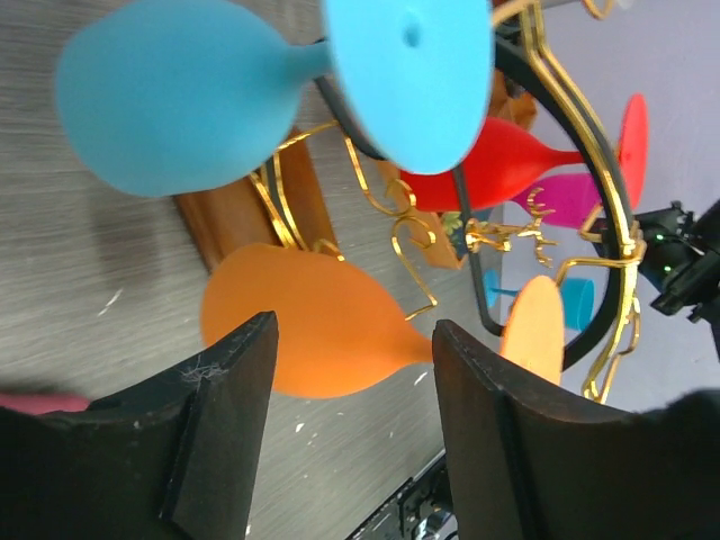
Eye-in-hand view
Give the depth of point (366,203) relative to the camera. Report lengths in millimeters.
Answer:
Around 504 millimeters
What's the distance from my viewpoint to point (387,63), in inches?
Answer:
Around 4.2 inches
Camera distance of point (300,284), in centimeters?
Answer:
Around 21.8 centimeters
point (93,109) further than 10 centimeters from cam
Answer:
Yes
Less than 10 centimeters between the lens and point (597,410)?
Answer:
Yes
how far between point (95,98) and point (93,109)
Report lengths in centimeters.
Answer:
Around 0.5 centimeters
